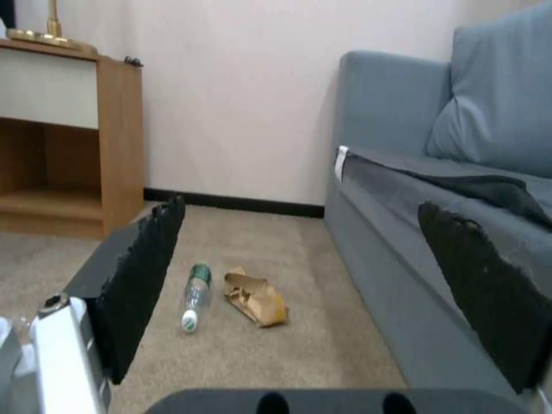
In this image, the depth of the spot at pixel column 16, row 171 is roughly 39.4 in.
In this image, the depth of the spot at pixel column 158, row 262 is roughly 3.8 in.
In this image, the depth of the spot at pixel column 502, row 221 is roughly 13.9 in.
